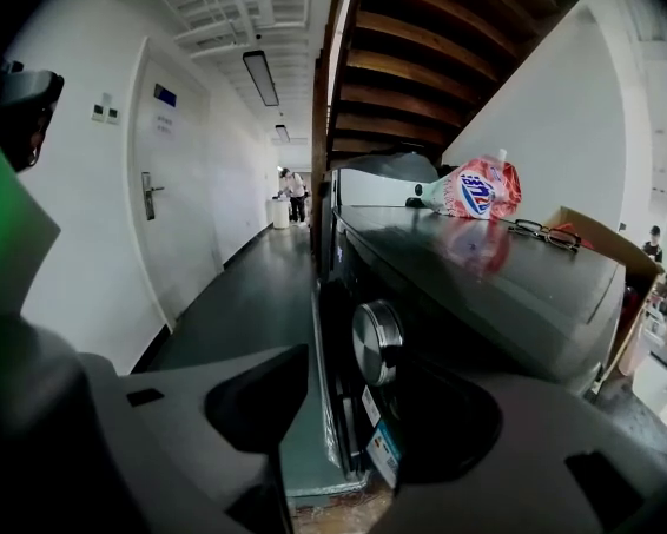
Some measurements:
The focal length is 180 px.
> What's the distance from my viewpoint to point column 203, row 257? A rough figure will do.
Roughly 169 cm.
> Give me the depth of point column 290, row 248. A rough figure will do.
Depth: 294 cm.
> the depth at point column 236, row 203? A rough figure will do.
Around 255 cm.
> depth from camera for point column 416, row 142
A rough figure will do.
Close to 147 cm.
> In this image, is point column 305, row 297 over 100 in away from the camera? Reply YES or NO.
NO
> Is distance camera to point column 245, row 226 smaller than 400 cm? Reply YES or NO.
YES
